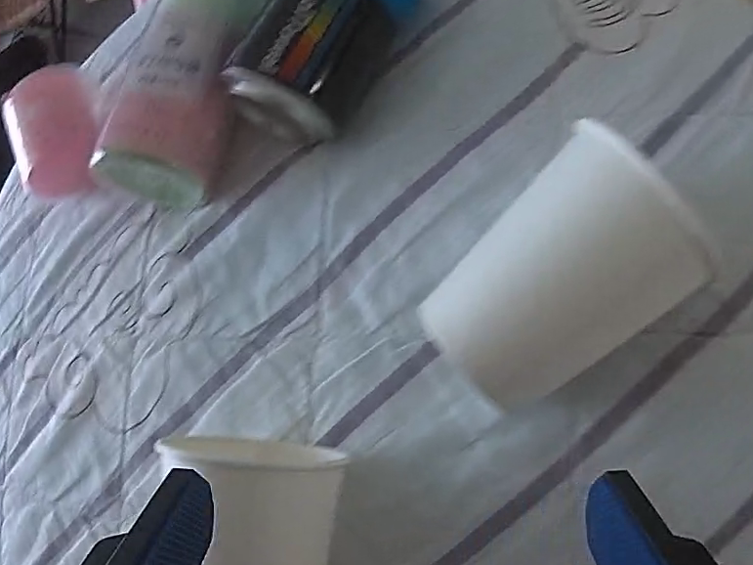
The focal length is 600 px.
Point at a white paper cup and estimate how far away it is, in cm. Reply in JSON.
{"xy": [600, 248], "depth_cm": 17.7}
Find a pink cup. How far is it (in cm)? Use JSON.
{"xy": [52, 120], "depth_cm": 30.9}
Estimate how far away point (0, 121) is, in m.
1.557
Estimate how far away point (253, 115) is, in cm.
28.4
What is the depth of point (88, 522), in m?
0.286
